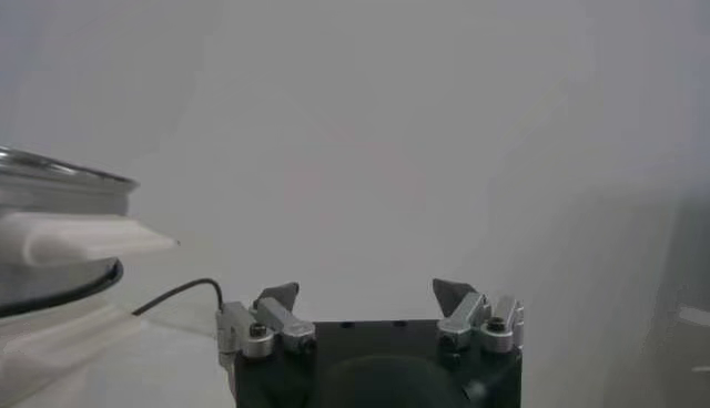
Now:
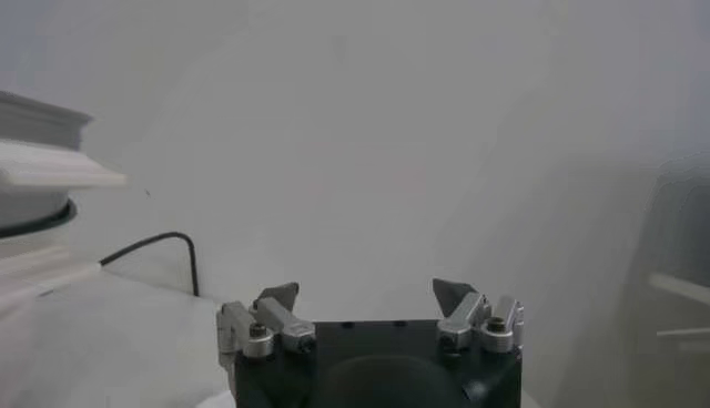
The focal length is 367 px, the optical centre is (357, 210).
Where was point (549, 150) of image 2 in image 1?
[564, 185]
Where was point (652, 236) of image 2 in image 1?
[679, 268]
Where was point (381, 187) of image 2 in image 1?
[399, 228]
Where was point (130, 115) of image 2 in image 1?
[162, 169]
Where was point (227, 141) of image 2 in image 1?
[252, 189]
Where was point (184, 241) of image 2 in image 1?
[213, 286]
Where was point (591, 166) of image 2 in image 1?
[608, 200]
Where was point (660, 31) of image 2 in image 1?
[665, 67]
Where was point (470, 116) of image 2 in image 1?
[484, 157]
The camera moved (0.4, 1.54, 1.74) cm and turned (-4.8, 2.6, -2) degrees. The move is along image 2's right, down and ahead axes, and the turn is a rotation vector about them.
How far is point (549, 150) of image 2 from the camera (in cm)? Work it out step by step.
Match in image 1: (564, 185)
Lens distortion: small
Corrected for the turn = (564, 185) rotated by (4.8, -2.6, 2) degrees = (545, 162)
Parallax in y = 162 - 150 = 12 px
Pixels from centre = 162 - 210 = -48 px
Depth = (focal length · move down - pixels from centre · move ahead) / parallax = (367 · 1.54 - (-48) · 1.74) / 12 = (565.18 - (-83.52)) / 12 = 648.7 / 12 = 54.1 cm
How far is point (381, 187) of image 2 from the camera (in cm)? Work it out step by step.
Match in image 1: (399, 228)
Lens distortion: small
Corrected for the turn = (399, 228) rotated by (4.8, -2.6, 2) degrees = (382, 198)
Parallax in y = 198 - 187 = 11 px
Pixels from centre = 198 - 210 = -12 px
Depth = (focal length · move down - pixels from centre · move ahead) / parallax = (367 · 1.54 - (-12) · 1.74) / 11 = (565.18 - (-20.88)) / 11 = 586.06 / 11 = 53.3 cm
